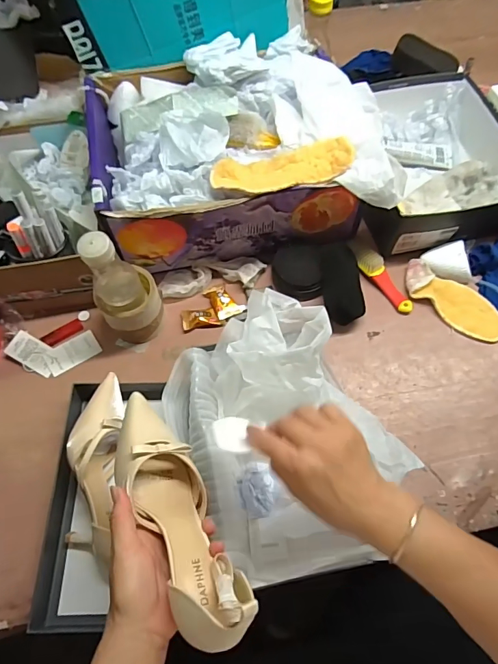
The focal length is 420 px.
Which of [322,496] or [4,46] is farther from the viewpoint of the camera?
[4,46]

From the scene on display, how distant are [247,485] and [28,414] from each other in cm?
34.5

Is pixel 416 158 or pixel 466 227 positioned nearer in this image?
pixel 466 227

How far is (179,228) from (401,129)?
48.2cm

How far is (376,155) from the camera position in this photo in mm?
605

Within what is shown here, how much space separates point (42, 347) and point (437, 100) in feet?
2.719

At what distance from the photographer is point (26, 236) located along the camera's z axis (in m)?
0.580

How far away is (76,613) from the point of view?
0.486 m

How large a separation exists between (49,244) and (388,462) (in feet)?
1.710

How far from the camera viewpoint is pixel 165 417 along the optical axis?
1.715ft

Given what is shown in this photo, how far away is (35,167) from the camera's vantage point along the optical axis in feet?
2.446

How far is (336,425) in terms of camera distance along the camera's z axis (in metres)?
0.357

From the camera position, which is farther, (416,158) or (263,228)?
(416,158)

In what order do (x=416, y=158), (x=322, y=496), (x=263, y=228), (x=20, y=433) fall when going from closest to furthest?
1. (x=322, y=496)
2. (x=20, y=433)
3. (x=263, y=228)
4. (x=416, y=158)

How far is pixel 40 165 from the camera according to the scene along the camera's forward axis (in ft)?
2.410

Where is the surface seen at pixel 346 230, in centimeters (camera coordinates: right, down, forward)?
(16.2, -16.5, 71.4)

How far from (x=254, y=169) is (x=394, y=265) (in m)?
0.281

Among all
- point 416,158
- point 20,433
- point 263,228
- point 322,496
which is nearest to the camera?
point 322,496

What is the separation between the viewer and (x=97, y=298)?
59.4cm

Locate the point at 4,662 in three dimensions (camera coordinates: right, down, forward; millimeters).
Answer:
(-624, 845, 997)

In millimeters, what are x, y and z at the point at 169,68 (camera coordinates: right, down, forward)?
(-130, -426, 734)

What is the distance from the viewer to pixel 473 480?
542 millimetres

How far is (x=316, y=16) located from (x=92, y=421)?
756 millimetres
